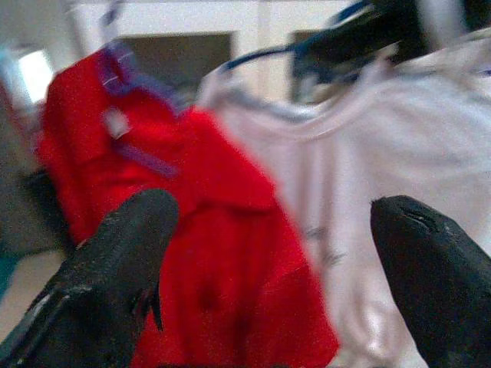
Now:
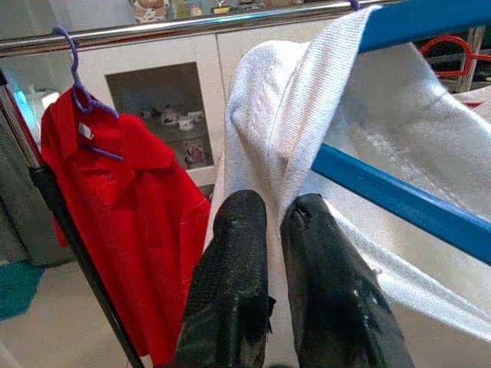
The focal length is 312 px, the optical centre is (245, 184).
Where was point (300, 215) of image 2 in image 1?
on the gripper
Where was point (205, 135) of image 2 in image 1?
hidden
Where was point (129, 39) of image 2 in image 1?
out of view
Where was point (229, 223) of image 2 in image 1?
on the gripper
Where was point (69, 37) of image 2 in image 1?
out of view
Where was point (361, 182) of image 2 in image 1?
out of view
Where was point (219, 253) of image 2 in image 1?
on the gripper
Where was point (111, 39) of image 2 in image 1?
out of view
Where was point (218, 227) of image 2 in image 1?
on the gripper
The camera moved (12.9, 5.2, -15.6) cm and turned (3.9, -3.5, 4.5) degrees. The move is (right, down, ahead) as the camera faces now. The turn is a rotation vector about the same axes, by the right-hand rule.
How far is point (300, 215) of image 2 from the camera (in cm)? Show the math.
Match in image 1: it moves with the camera, so can't triangulate
Depth by eye ≈ 8.2 cm
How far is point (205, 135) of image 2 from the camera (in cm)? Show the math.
Match in image 1: hidden, so can't triangulate
Depth by eye ≈ 104.0 cm
